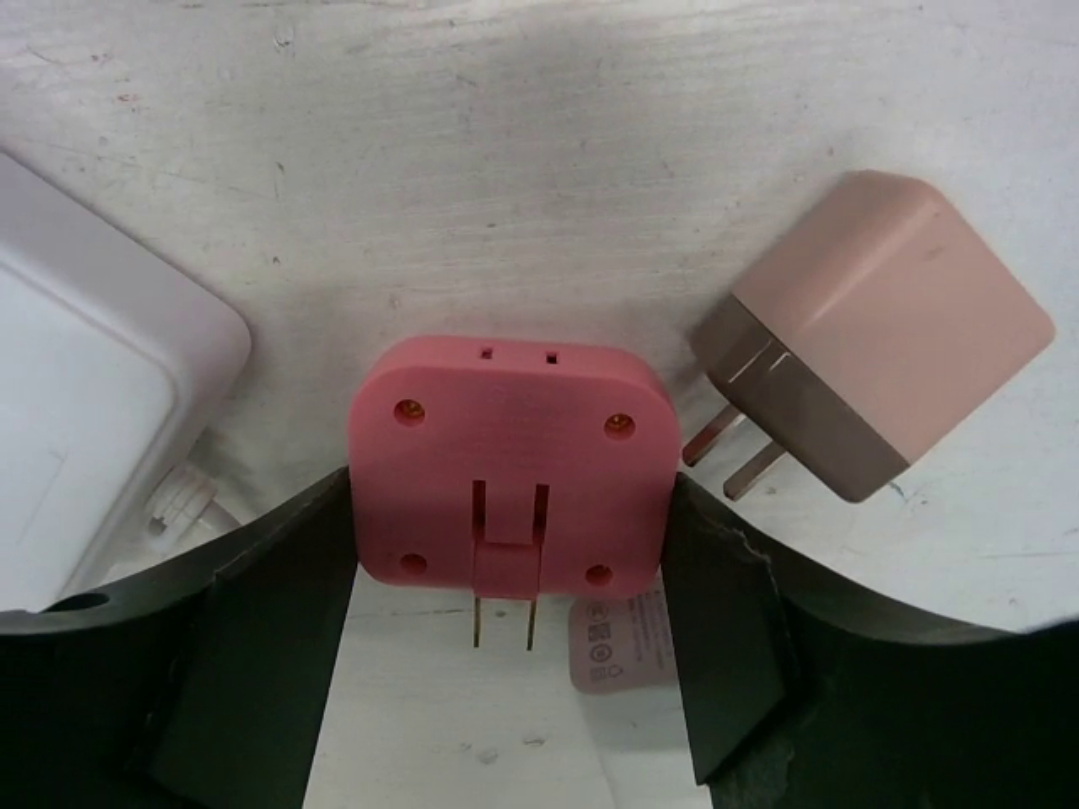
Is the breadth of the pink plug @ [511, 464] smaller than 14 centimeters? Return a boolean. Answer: true
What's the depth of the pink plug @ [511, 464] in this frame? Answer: Roughly 12.9 centimeters from the viewpoint.
